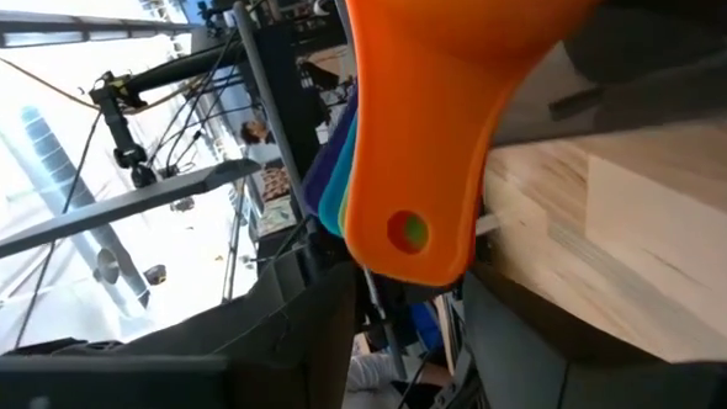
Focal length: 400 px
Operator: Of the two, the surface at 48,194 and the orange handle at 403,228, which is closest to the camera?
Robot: The orange handle at 403,228.
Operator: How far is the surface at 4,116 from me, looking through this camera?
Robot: Estimated at 261.2 cm.
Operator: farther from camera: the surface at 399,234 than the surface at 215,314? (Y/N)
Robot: N.
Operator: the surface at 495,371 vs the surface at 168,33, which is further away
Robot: Farther: the surface at 168,33
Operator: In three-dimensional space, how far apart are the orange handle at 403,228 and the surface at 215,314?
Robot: Close to 29.9 cm.
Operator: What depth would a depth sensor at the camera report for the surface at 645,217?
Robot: It's about 14.1 cm away.
